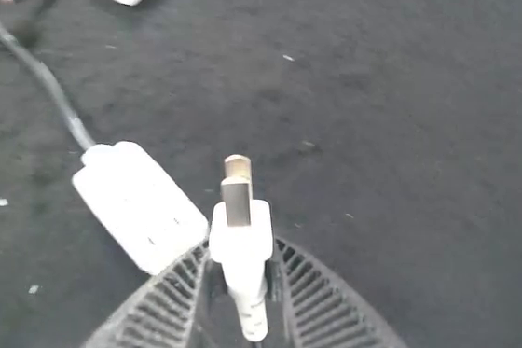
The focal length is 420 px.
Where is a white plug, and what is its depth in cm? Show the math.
Location: (240, 238)
Edges: (210, 248), (272, 248)
Size in the image = 272 − 210 = 62 px
Actual size ≈ 1.6 cm
Depth = focal length × actual size / size in the image = 420 × 1.6 / 62 = 10.8 cm
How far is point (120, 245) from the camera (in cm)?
17.3
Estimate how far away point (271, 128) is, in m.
0.195
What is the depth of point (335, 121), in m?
0.199
